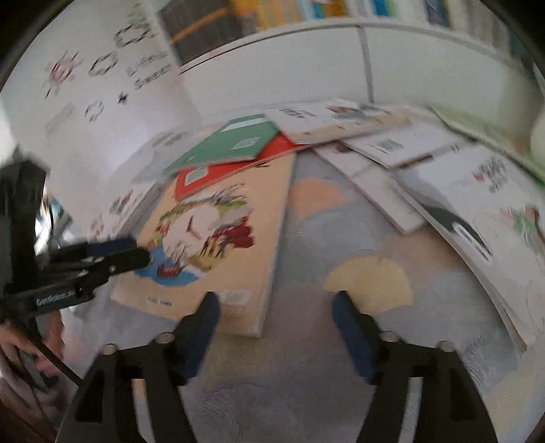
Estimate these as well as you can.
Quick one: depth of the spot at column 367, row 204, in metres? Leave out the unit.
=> 0.161
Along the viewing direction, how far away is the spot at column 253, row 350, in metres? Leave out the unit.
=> 0.117
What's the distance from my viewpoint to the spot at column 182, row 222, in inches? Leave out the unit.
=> 8.2
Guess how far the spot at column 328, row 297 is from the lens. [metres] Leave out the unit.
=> 0.126
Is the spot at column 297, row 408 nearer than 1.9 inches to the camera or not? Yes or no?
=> No.
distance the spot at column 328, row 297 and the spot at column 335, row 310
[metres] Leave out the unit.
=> 0.017
